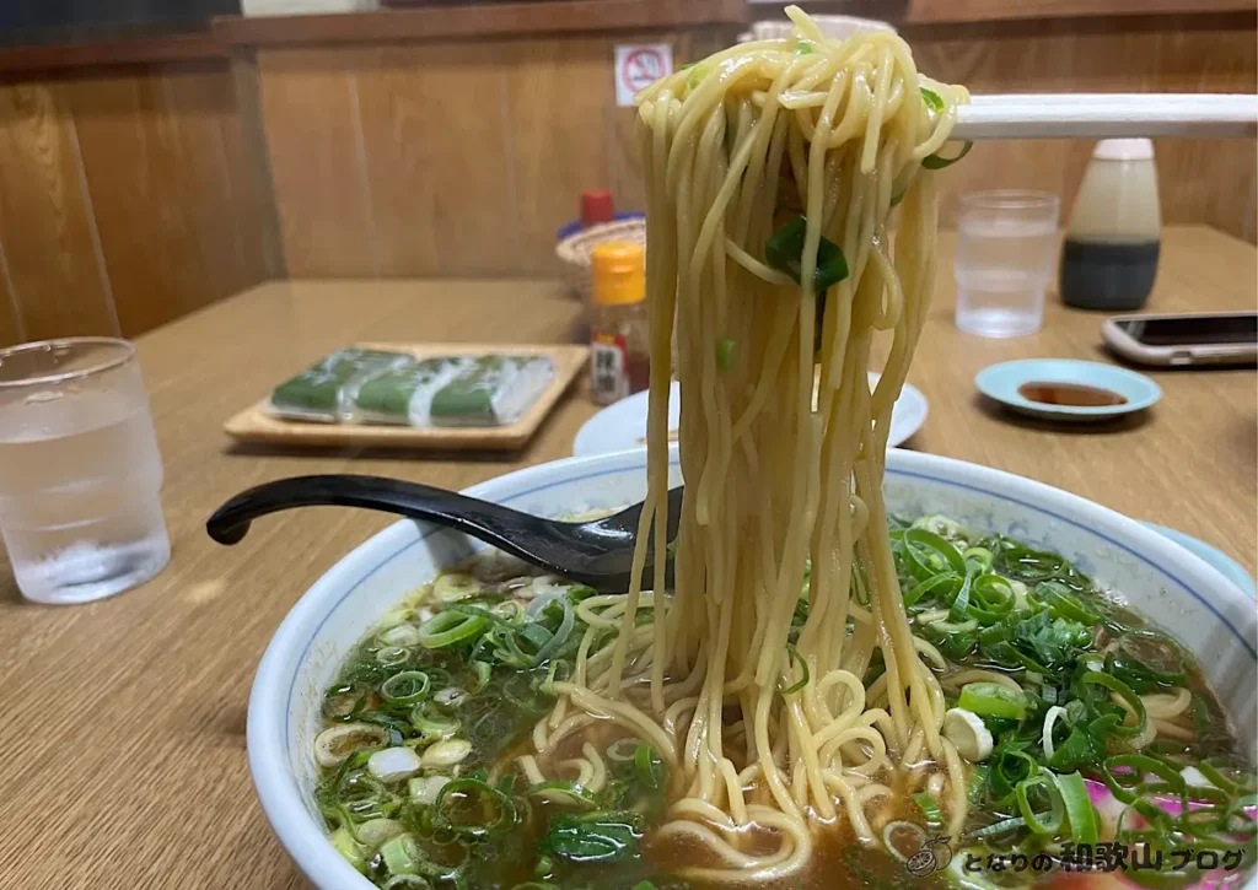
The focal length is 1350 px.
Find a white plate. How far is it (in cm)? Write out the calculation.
Location: (633, 421)
Edge pixels: (578, 431), (925, 409)
Size in the image = sqrt((925 - 578)^2 + (431 - 409)^2) = 348 px
Physical size ≈ 17.1 cm
Depth = focal length * physical size / size in the image = 1350 * 17.1 / 348 = 66.3 cm
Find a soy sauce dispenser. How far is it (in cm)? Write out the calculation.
Location: (1113, 230)
Edge pixels: (1100, 308), (1129, 140)
Size in the image = sqrt((1129 - 1100)^2 + (308 - 140)^2) = 170 px
Physical size ≈ 10.6 cm
Depth = focal length * physical size / size in the image = 1350 * 10.6 / 170 = 84.2 cm
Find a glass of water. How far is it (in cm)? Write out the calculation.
Location: (1004, 260)
Edge pixels: (993, 335), (1015, 192)
Size in the image = sqrt((1015 - 993)^2 + (335 - 192)^2) = 145 px
Physical size ≈ 9.0 cm
Depth = focal length * physical size / size in the image = 1350 * 9.0 / 145 = 83.8 cm
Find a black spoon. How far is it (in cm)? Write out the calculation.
Location: (466, 516)
Edge pixels: (224, 505), (670, 561)
Size in the image = sqrt((670 - 224)^2 + (561 - 505)^2) = 450 px
Physical size ≈ 17.1 cm
Depth = focal length * physical size / size in the image = 1350 * 17.1 / 450 = 51.3 cm
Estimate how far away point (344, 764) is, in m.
0.44
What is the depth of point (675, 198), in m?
0.43
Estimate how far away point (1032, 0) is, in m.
1.00
